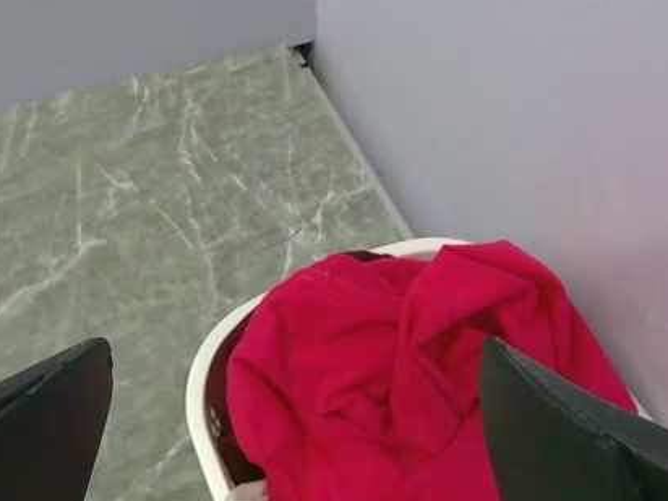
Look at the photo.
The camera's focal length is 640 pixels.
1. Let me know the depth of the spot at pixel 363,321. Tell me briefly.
About 36.4 centimetres.
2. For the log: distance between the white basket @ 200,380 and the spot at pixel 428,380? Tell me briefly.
Looks like 13.0 centimetres.
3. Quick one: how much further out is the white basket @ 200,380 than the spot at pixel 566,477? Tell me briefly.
Depth difference is 26.7 centimetres.
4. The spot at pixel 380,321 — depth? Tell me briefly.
Roughly 36.6 centimetres from the viewpoint.
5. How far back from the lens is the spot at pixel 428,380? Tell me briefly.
33.5 centimetres.
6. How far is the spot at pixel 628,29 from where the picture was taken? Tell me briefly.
The depth is 31.0 centimetres.
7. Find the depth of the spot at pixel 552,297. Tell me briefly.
35.5 centimetres.
